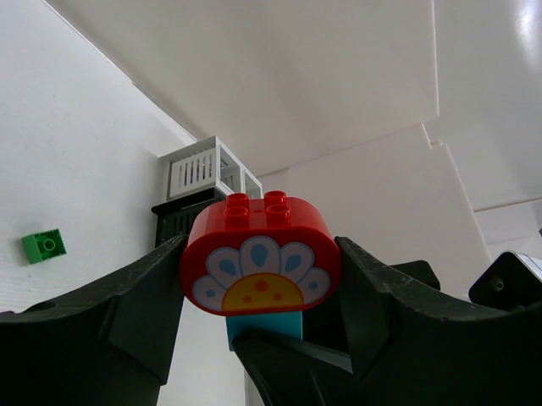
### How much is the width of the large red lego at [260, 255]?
~57 mm.

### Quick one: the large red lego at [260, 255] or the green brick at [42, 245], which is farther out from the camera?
The green brick.

